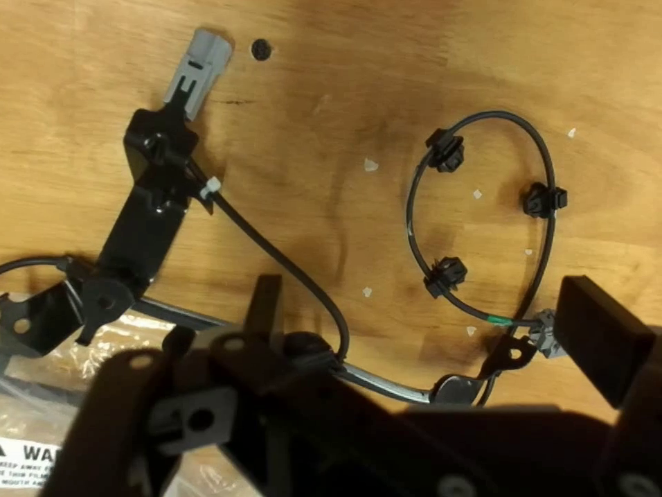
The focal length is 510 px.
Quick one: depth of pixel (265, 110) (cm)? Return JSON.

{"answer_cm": 24.7}

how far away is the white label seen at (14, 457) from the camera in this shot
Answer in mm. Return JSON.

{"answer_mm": 246}

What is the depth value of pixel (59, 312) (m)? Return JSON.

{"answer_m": 0.246}

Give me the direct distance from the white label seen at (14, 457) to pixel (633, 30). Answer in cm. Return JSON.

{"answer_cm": 37.5}

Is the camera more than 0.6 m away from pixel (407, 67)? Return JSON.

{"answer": false}

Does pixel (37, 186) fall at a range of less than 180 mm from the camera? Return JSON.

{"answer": false}

